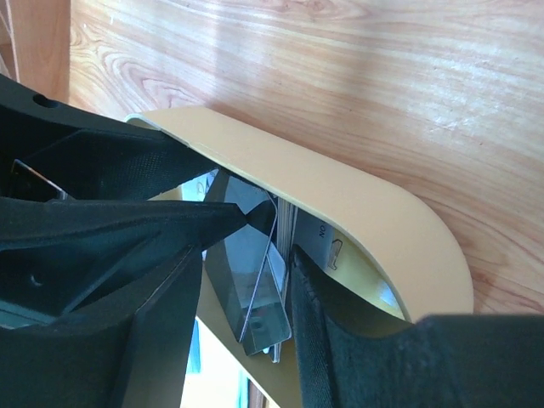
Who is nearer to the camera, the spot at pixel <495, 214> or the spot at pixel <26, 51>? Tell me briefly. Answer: Should be the spot at pixel <495, 214>.
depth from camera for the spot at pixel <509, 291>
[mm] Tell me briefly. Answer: 114mm, roughly.
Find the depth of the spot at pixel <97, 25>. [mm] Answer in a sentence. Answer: I'd estimate 290mm.
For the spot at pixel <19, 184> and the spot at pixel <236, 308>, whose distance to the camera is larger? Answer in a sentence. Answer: That's the spot at pixel <236, 308>.
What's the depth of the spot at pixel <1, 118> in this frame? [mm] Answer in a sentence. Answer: I'd estimate 135mm.
